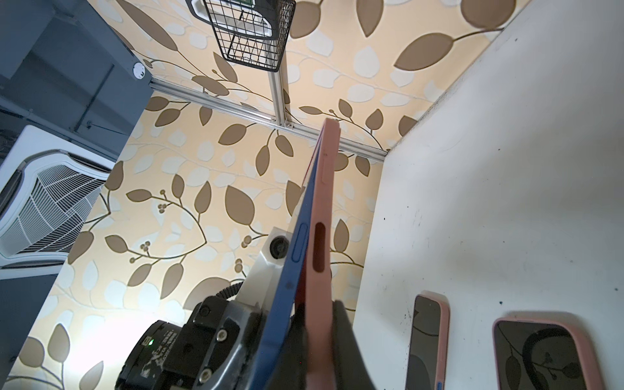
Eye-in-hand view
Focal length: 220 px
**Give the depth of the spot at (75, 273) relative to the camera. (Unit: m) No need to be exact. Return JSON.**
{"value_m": 0.70}

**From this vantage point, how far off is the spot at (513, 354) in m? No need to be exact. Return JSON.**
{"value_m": 0.20}

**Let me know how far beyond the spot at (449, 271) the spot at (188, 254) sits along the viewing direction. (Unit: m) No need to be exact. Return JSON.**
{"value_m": 0.43}

